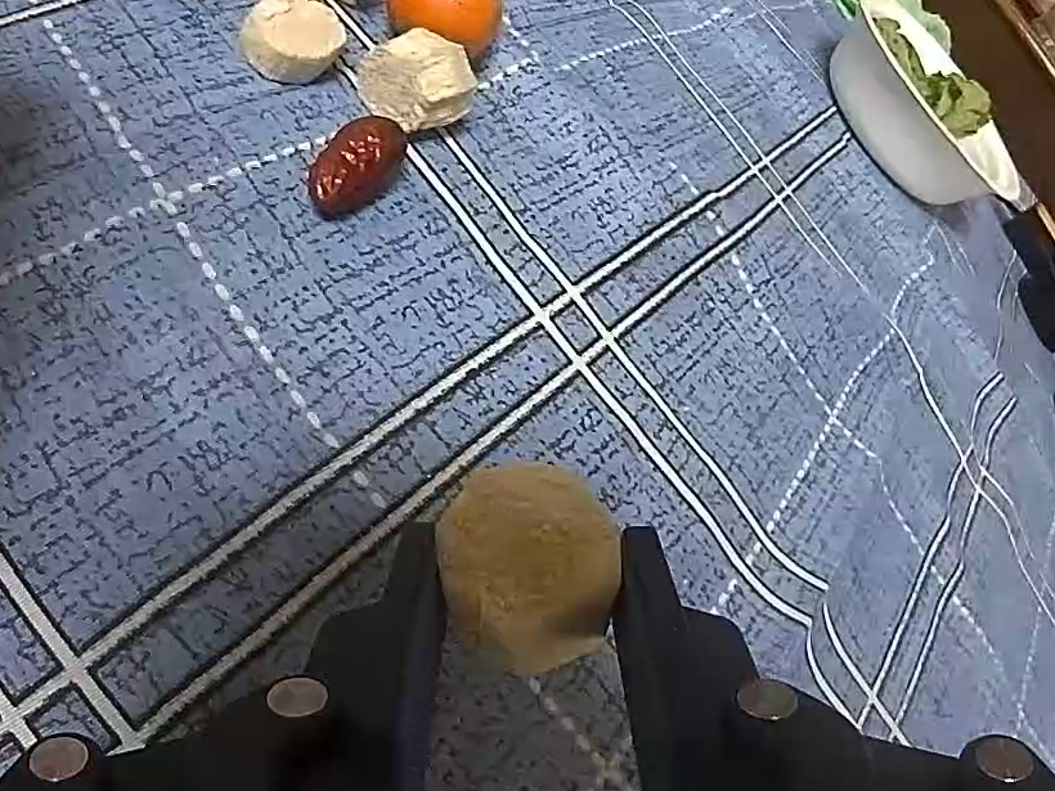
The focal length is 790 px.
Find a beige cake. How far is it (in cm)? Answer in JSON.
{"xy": [528, 583], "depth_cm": 10.1}
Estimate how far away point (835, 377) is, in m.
0.275
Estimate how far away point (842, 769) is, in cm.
6.4
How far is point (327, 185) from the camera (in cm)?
17.5
